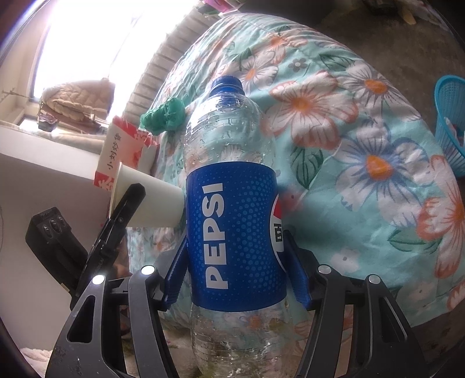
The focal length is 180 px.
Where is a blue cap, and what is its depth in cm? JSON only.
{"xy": [226, 83], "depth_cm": 12.9}
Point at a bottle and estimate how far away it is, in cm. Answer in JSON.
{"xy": [238, 301], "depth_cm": 7.7}
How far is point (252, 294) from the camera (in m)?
0.079
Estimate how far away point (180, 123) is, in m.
0.272
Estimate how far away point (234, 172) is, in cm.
9.3
